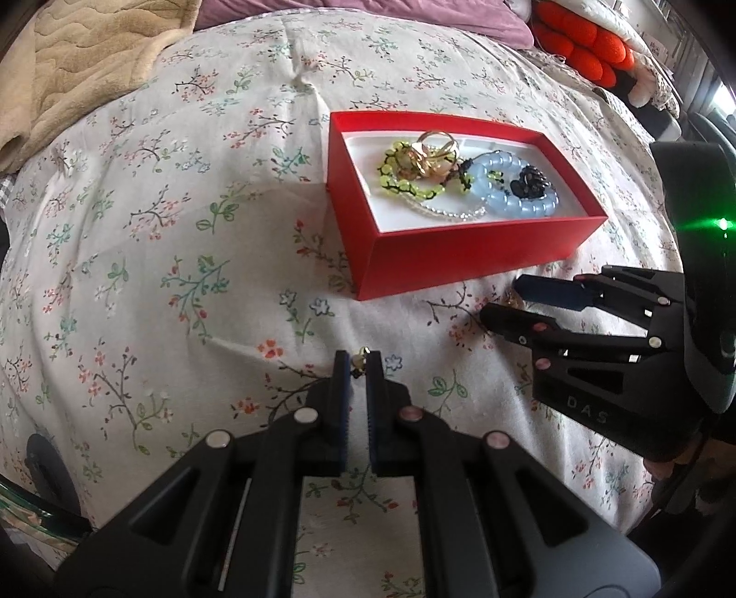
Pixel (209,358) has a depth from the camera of 125 mm.
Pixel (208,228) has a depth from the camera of 152 mm.
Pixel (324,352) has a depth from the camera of 135 mm.
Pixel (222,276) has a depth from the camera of 141 mm.
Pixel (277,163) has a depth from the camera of 181 mm.
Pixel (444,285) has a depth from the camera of 159 mm.
